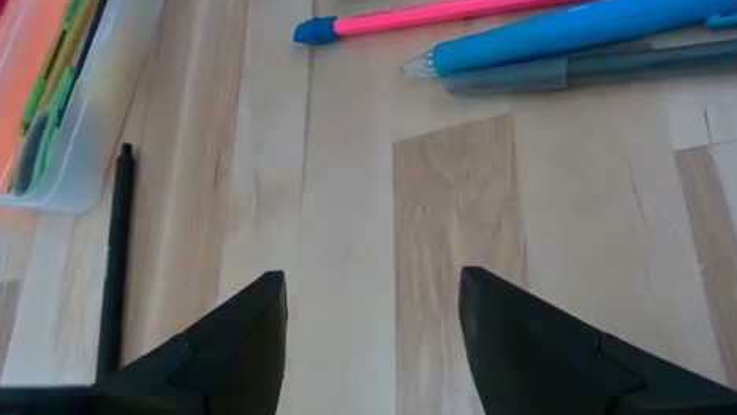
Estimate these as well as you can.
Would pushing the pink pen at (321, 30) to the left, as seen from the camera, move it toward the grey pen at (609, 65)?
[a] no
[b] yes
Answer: [a] no
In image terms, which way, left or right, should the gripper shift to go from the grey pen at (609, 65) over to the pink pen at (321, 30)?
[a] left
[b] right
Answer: [a] left
